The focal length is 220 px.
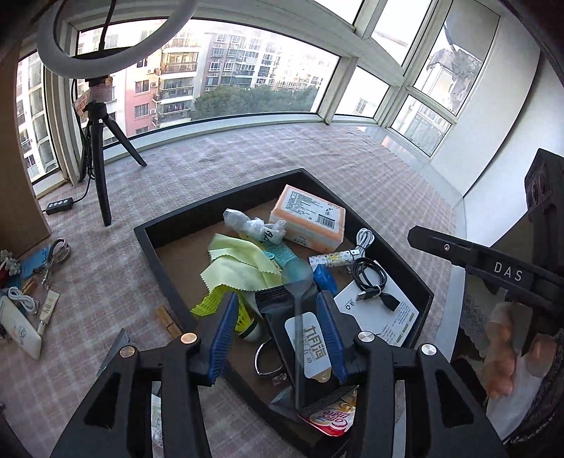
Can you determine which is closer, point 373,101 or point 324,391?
point 324,391

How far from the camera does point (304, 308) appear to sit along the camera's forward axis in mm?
229

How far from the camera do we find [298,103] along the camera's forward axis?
688mm

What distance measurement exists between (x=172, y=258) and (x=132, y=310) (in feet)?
0.303

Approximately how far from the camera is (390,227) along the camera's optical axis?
1.523 ft

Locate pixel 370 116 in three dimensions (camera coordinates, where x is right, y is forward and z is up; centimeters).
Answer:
(61.2, 117.5, 80.6)

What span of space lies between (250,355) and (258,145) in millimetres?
484

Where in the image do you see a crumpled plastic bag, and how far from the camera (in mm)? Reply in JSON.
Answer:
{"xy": [254, 224], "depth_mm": 294}

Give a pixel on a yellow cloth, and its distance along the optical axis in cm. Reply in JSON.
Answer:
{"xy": [240, 261], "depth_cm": 25.0}

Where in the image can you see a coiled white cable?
[363, 240]

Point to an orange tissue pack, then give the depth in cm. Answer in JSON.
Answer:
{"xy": [308, 215], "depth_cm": 32.0}

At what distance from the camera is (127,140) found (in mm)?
284

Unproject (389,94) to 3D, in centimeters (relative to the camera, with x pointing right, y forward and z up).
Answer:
(72.7, 104.5, 94.2)

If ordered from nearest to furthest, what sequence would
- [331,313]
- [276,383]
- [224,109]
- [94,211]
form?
[331,313], [276,383], [94,211], [224,109]

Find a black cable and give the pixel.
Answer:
(370, 278)

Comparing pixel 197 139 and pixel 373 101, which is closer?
pixel 197 139

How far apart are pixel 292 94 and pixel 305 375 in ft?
2.585

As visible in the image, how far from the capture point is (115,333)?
0.602ft

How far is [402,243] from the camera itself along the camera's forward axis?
0.441 meters

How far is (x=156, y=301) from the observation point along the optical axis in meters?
0.228

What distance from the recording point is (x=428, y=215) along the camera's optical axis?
0.590 meters

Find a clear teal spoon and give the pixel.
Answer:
(298, 282)

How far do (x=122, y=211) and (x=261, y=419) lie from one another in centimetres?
36.1
